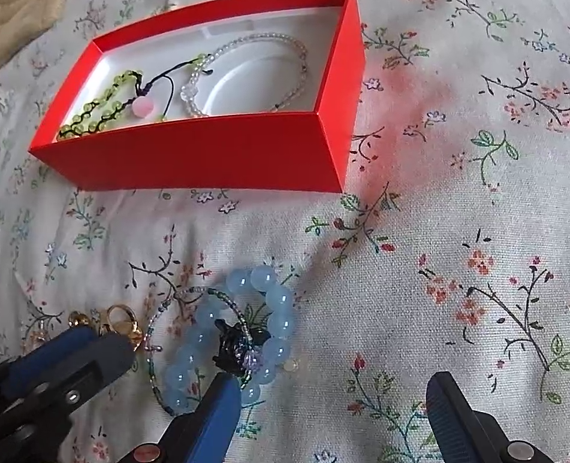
From this vantage point, how far off is pixel <93, 301>, in metres?

0.190 m.

From this vantage point, how far off is pixel <317, 303>, in metres?

0.150 m.

From this vantage point, how far off is pixel <503, 31>, in metres?

0.172 m.

From this vantage point, how far off is pixel <330, 188>, in metres?

0.165 m.

From this vantage point, how far off is pixel <177, 41>, in metres?

0.196 m.

From this vantage point, how far off is pixel <138, 418>, in metres?

0.156 m.

